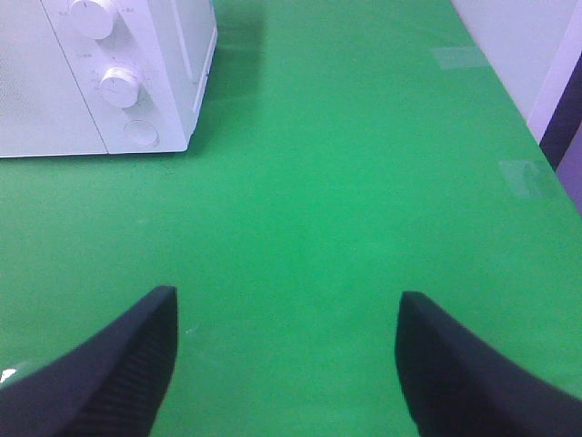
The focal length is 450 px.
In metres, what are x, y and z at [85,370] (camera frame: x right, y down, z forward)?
(-0.033, 0.027, 0.073)

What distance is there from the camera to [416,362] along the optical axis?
11.3 centimetres

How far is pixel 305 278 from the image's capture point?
16.39 inches

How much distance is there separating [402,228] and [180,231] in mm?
223

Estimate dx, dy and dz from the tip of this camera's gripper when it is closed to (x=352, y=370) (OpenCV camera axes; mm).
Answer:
(48, 101, 238)

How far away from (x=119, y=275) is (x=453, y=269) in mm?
309

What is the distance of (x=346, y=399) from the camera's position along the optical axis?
1.129ft

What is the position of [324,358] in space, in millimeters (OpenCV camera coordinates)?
(26, 125, 366)

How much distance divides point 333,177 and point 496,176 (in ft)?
0.572

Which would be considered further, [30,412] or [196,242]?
[196,242]

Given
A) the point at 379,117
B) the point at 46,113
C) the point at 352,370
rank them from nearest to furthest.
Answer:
the point at 352,370 → the point at 46,113 → the point at 379,117

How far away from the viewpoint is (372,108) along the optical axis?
583mm

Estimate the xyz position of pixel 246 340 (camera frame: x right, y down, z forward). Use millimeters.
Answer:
(-37, 115, 379)

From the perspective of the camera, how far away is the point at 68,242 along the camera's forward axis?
0.461m

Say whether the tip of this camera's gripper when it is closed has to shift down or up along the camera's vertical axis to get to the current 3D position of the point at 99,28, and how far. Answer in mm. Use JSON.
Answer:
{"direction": "up", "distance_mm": 183}

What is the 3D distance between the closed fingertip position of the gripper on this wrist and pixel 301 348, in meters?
0.267

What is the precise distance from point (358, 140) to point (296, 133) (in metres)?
0.076

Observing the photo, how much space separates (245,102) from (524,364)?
0.434 m

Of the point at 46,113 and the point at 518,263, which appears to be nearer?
the point at 518,263

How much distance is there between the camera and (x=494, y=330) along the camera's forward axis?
0.374 metres

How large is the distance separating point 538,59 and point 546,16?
45 mm

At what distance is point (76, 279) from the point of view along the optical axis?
429 mm

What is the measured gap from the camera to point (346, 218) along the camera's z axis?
46.2cm

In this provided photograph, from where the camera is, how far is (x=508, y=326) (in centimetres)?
37.5

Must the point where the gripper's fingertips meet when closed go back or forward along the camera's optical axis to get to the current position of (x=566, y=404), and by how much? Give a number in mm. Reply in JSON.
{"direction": "back", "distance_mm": 46}

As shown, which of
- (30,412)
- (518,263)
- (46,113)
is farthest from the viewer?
(46,113)

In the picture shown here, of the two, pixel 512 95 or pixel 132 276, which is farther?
pixel 512 95
